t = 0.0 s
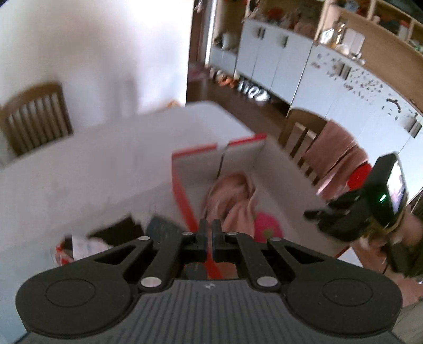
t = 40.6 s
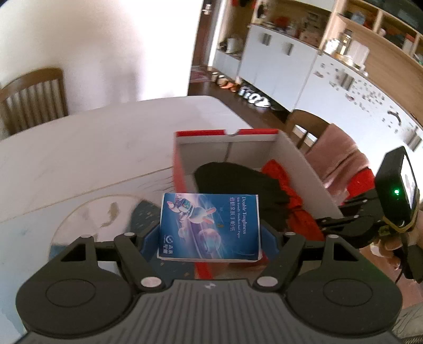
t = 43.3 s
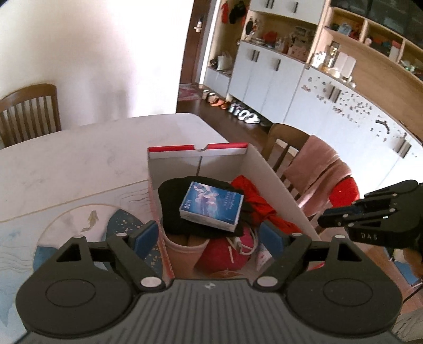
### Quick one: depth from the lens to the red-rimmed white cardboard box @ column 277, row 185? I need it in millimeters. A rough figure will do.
332 millimeters.

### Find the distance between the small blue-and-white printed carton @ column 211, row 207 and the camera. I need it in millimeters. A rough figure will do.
257 millimeters.

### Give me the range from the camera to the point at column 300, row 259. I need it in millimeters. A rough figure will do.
73 millimeters.

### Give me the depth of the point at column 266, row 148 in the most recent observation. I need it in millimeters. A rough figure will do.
824 millimeters.

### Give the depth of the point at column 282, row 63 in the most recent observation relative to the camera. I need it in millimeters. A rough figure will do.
1789 millimeters.

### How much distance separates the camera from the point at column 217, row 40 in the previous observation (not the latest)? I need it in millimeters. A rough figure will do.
2502 millimeters.

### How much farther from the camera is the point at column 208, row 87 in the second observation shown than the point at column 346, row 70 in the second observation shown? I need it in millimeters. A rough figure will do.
1209 millimeters.

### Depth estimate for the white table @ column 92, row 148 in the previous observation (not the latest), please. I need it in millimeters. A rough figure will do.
396 millimeters.

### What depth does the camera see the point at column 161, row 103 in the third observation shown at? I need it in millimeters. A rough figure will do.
1351 millimeters.

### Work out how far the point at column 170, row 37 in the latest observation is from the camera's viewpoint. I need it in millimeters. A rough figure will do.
1027 millimeters.

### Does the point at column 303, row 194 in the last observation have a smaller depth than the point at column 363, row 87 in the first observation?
Yes.

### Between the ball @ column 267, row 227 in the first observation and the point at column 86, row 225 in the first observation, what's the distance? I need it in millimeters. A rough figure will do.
340 millimeters.

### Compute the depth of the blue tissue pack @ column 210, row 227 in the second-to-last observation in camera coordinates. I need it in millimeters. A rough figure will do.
132 millimeters.

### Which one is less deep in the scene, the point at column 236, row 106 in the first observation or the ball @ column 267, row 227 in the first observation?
The ball @ column 267, row 227 in the first observation.

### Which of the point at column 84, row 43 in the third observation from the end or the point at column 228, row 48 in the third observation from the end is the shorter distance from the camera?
The point at column 84, row 43 in the third observation from the end.

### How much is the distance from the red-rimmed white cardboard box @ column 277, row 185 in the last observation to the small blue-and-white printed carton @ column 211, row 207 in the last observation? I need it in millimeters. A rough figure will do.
141 millimeters.

